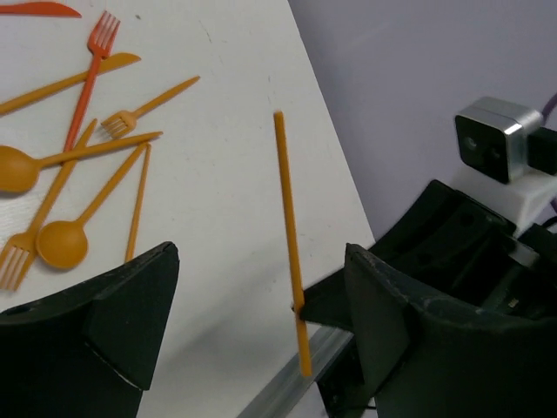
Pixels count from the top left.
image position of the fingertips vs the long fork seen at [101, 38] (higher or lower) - lower
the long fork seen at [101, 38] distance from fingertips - 34.5 cm
